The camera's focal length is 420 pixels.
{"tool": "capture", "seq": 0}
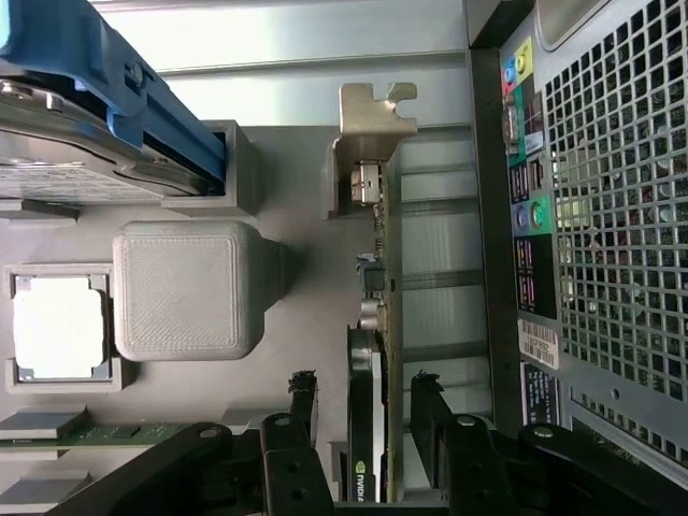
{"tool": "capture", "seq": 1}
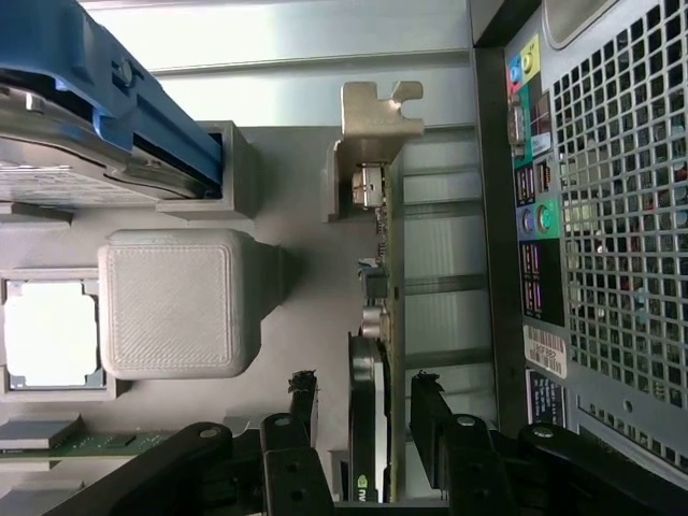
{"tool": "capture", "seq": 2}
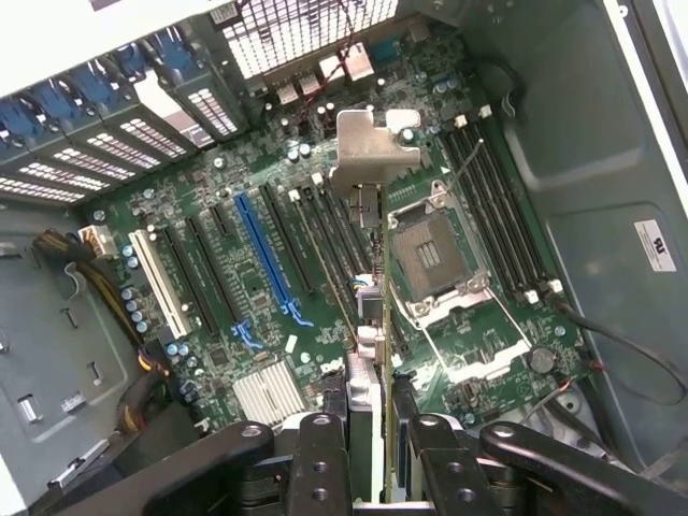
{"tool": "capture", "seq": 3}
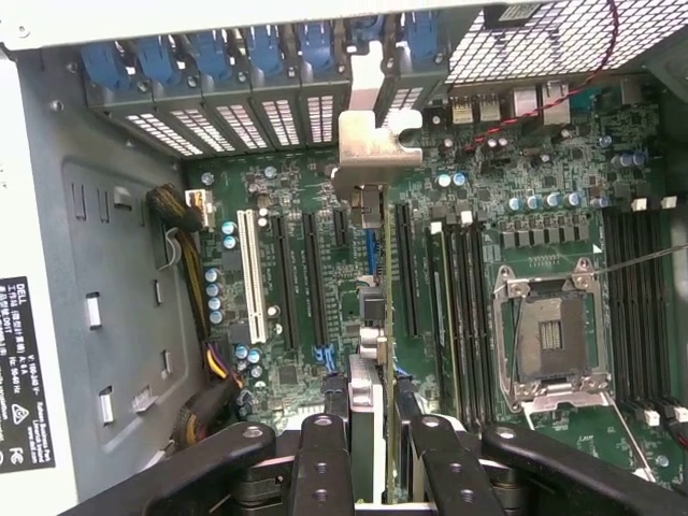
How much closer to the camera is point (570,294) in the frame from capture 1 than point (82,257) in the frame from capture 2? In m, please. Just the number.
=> 0.104
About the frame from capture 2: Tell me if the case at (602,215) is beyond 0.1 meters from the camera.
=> Yes.
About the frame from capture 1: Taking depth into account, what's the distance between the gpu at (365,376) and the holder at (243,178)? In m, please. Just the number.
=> 0.105
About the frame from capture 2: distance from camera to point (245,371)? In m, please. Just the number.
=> 0.330
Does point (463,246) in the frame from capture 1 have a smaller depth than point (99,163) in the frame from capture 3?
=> No.
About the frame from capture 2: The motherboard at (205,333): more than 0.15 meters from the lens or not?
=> Yes.
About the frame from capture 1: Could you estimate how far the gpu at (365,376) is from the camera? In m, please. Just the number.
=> 0.147
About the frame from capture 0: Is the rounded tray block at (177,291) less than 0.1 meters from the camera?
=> Yes.
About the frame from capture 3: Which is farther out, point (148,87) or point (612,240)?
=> point (612,240)
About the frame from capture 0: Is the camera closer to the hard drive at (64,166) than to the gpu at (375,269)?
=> Yes.
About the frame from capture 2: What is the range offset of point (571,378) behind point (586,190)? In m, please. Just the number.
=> 0.075
